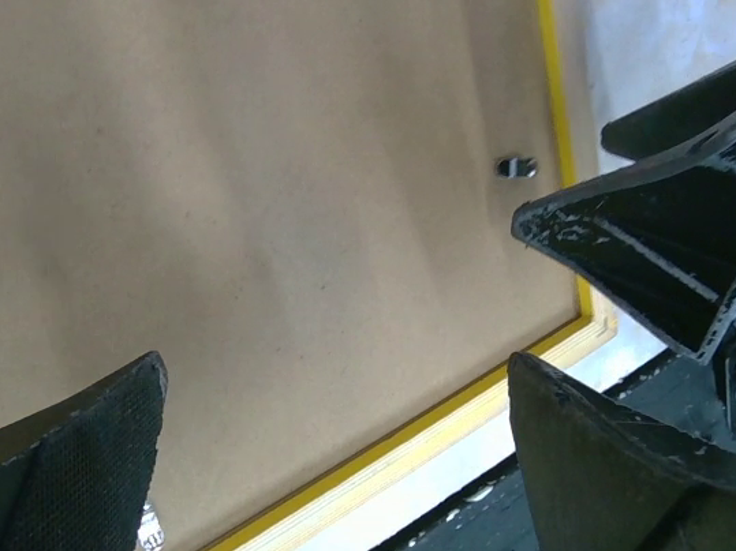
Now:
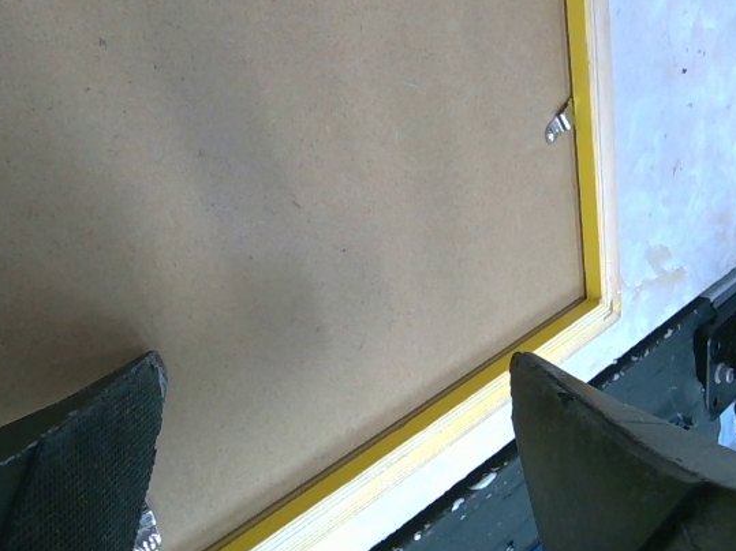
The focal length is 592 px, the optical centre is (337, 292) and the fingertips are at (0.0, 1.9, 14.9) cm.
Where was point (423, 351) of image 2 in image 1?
[407, 373]
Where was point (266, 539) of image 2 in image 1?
[260, 539]
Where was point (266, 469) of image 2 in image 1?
[258, 479]
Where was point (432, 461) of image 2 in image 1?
[419, 469]
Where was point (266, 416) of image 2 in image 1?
[256, 432]
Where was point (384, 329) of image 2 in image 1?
[365, 355]
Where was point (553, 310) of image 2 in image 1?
[543, 331]
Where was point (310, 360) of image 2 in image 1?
[296, 384]
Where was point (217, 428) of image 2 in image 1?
[211, 443]
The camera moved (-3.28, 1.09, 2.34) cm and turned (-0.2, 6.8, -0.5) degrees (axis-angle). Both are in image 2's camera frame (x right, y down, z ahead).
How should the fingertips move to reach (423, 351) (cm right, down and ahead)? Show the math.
In image 1: (407, 373)
Lens distortion: small
Corrected for the turn = (407, 373) rotated by (0.2, -6.8, 0.5) degrees = (336, 371)
Disparity in x = 336 - 423 = -87 px
Pixels from centre = 336 - 337 = -1 px
Depth = (focal length × move right - pixels from centre × move ahead) / disparity = (592 × (-3.28) - (-1) × 2.34) / (-87) = (-1941.76 - (-2.34)) / (-87) = -1939.42 / (-87) = 22.3 cm
Right of the camera = (x - centre x) × depth / focal length = (423 - 337) × 22.3 / 592 = 3.2 cm
Down from the camera = (y - centre y) × depth / focal length = (351 - 292) × 22.3 / 592 = 2.2 cm
Offset = (right, down, depth) - fingertips = (3.2, 2.2, 22.3) - (0.0, 1.9, 14.9) = (3.2, 0.3, 7.4) cm
Between the fingers? no
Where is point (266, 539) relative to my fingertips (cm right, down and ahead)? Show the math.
In image 1: (260, 539)
Lens distortion: small
Corrected for the turn = (260, 539) rotated by (0.2, -6.8, 0.5) degrees = (185, 541)
Disparity in x = 185 - 266 = -81 px
Pixels from centre = 185 - 337 = -152 px
Depth = (focal length × move right - pixels from centre × move ahead) / disparity = (592 × (-3.28) - (-152) × 2.34) / (-81) = (-1941.76 - (-355.68)) / (-81) = -1586.08 / (-81) = 19.6 cm
Right of the camera = (x - centre x) × depth / focal length = (266 - 337) × 19.6 / 592 = -2.4 cm
Down from the camera = (y - centre y) × depth / focal length = (539 - 292) × 19.6 / 592 = 8.2 cm
Offset = (right, down, depth) - fingertips = (-2.4, 8.2, 19.6) - (0.0, 1.9, 14.9) = (-2.4, 6.3, 4.7) cm
Between the fingers? no
